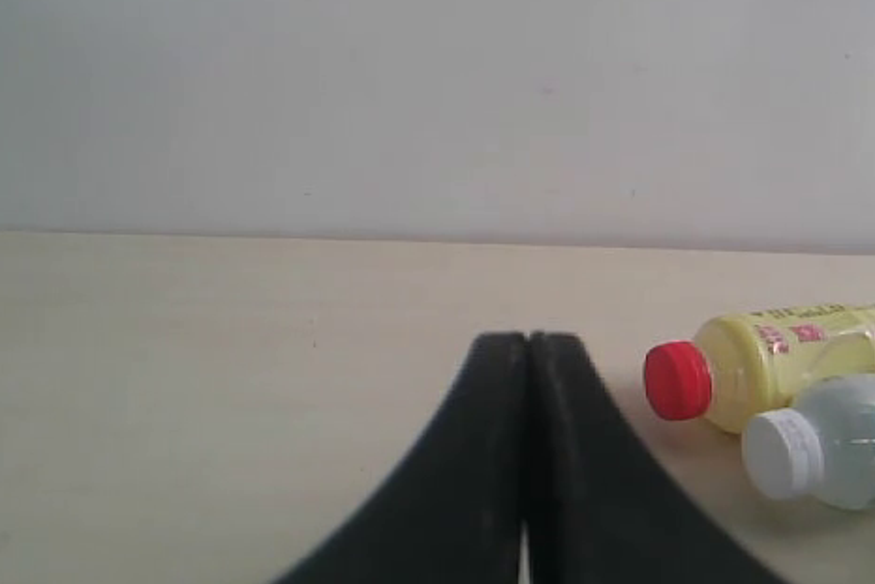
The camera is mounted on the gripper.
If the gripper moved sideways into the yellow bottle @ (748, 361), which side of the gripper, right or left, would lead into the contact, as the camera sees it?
Right
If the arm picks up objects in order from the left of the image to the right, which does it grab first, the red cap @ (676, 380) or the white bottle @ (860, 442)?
The red cap
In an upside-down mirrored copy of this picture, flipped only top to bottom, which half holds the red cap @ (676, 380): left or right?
Right
